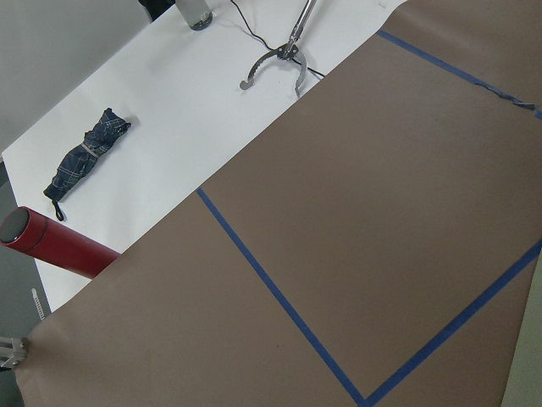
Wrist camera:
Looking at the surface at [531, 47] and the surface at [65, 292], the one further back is the surface at [65, 292].
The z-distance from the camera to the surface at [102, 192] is 88 cm.
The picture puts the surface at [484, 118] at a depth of 52 cm.
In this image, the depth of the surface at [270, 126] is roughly 65 cm.
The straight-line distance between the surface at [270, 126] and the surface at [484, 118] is 31 cm.
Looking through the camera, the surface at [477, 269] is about 45 cm away.
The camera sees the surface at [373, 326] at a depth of 46 cm.
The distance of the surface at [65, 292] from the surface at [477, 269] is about 72 cm.
